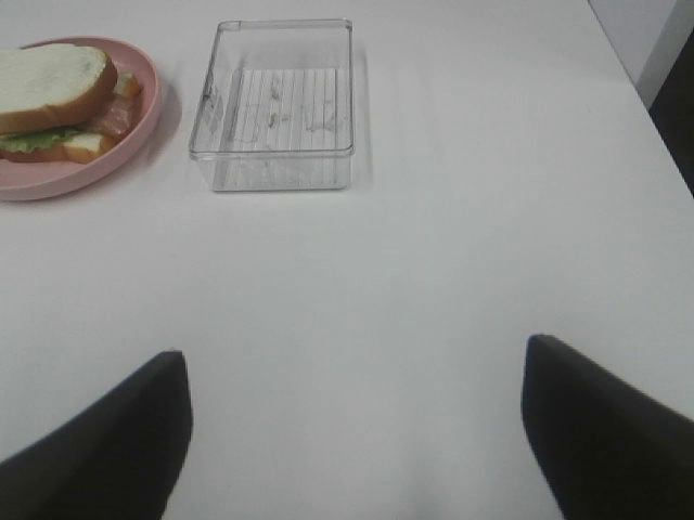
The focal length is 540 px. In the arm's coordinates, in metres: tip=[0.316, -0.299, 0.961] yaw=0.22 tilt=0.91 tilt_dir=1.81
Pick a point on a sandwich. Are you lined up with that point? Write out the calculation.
Sandwich: at (68, 105)
Spot straight below the gripper: (354, 517)
Offset right in the image ≈ -0.233 m
Offset up in the image ≈ 0.307 m
Image right, in the arm's axes = (cos(yaw), sin(yaw)) = (cos(0.22), sin(0.22)) = (0.976, 0.218)
Image up, in the arm's axes = (-sin(yaw), cos(yaw)) = (-0.218, 0.976)
Move = offset right × image right + offset up × image up = -0.233 × (0.976, 0.218) + 0.307 × (-0.218, 0.976) = (-0.294, 0.249) m
Target = tip + move = (0.316, -0.299) + (-0.294, 0.249) = (0.022, -0.050) m
Length of the move = √((-0.294)² + 0.249²) = 0.385 m
Lined up (within 0.02 m)? 0.385 ≥ 0.02, so no
